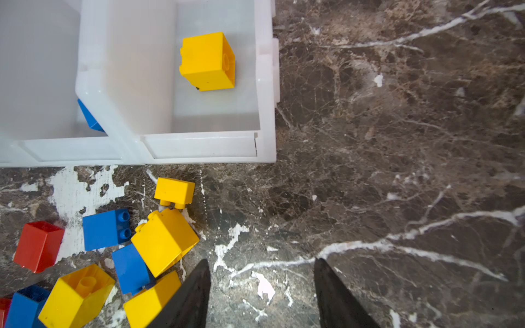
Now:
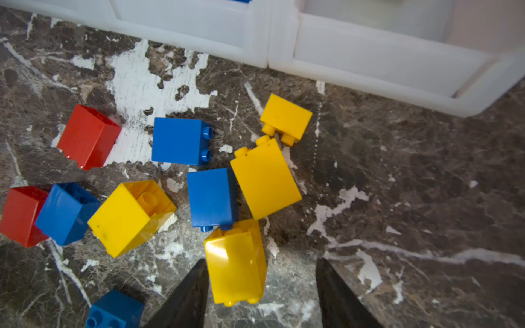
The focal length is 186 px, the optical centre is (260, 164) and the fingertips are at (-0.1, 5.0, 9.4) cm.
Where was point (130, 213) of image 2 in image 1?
[68, 300]
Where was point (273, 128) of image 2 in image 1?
[165, 201]
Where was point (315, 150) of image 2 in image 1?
[204, 204]
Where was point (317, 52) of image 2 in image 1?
[166, 152]
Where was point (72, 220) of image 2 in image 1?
[31, 318]
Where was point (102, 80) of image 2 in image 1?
[45, 197]
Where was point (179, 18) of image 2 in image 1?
[78, 152]
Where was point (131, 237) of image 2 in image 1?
[71, 320]
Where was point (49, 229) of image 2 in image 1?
out of view
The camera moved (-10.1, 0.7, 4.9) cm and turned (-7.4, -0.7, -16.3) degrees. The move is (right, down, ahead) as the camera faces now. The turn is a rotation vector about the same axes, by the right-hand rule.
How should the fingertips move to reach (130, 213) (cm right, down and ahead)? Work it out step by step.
In image 1: (68, 300)
Lens distortion: small
Without the rotation = (68, 300) rotated by (7.4, 0.7, 16.3) degrees = (59, 212)
Shift in x = 59 - 130 = -71 px
Pixels from centre = 59 - 260 = -201 px
Depth = (focal length × move right - pixels from centre × move ahead) / shift = (186 × (-10.1) - (-201) × 4.9) / (-71) = (-1878.6 - (-984.9)) / (-71) = -893.7 / (-71) = 12.6 cm
Right of the camera ≈ -8.9 cm
Down from the camera ≈ 3.1 cm
From the fingertips = (right, down, depth) - fingertips = (-8.9, 3.1, 12.6) - (-0.1, 5.0, 9.4) = (-8.8, -1.9, 3.2) cm
Between the fingers? no
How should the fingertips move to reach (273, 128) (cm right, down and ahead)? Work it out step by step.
In image 1: (165, 201)
Lens distortion: small
Without the rotation = (165, 201) rotated by (7.4, 0.7, 16.3) degrees = (165, 149)
Shift in x = 165 - 273 = -108 px
Pixels from centre = 165 - 260 = -95 px
Depth = (focal length × move right - pixels from centre × move ahead) / shift = (186 × (-10.1) - (-95) × 4.9) / (-108) = (-1878.6 - (-465.5)) / (-108) = -1413.1 / (-108) = 13.1 cm
Right of the camera = (x - centre x) × depth / focal length = (273 - 260) × 13.1 / 186 = 0.9 cm
Down from the camera = (y - centre y) × depth / focal length = (128 - 164) × 13.1 / 186 = -2.5 cm
From the fingertips = (right, down, depth) - fingertips = (0.9, -2.5, 13.1) - (-0.1, 5.0, 9.4) = (1.0, -7.5, 3.7) cm
Between the fingers? no
